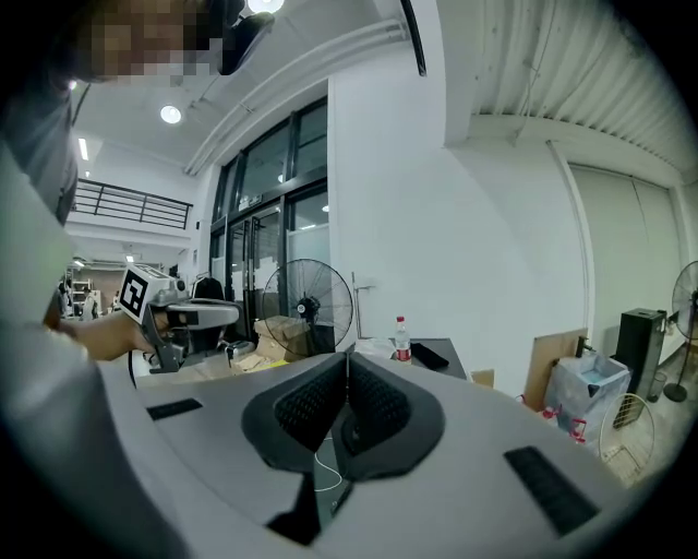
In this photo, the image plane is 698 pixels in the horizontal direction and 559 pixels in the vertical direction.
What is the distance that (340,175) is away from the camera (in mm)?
1498

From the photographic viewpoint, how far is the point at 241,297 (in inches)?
103.98

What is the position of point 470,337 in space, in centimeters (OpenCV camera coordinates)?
(90.4, 46.4, 104.2)

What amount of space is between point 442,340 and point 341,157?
182.6 cm

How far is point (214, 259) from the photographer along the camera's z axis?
3.212 metres

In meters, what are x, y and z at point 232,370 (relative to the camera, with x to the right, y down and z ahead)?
(-1.213, 0.980, 1.368)

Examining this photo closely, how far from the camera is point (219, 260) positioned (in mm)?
3076

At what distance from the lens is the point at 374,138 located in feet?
4.416

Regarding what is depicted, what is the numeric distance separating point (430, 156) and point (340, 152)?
0.902m

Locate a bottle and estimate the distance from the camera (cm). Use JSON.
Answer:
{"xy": [404, 339], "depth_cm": 65.5}

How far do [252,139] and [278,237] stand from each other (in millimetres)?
2797

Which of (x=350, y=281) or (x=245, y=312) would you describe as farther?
(x=245, y=312)

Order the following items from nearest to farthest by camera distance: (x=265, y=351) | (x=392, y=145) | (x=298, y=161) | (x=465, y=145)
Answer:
1. (x=465, y=145)
2. (x=392, y=145)
3. (x=265, y=351)
4. (x=298, y=161)

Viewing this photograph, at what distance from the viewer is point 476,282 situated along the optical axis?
1036 millimetres

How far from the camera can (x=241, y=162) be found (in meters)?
2.938

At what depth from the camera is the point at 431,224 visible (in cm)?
116.8

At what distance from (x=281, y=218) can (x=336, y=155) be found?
3.700 ft

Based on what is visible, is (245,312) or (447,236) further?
(245,312)
